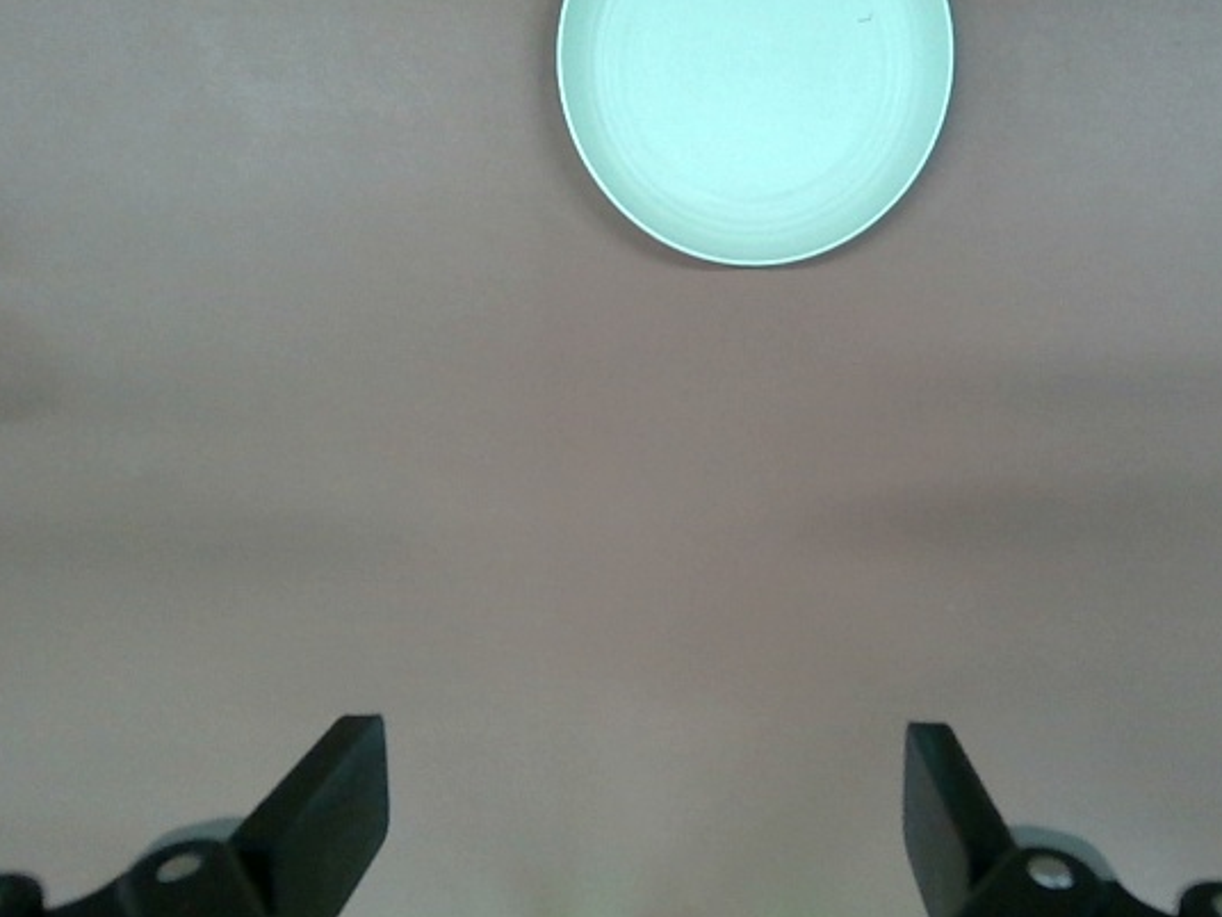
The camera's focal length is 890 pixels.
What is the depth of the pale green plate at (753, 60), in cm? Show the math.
Real size: about 22.5 cm
Edges: (557, 67), (954, 67)
Apparent size = 954 - 557 = 397 px
Distance = focal length * real size / apparent size = 890 * 22.5 / 397 = 50.4 cm
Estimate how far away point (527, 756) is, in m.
0.633
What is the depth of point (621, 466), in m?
0.580
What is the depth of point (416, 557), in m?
0.595
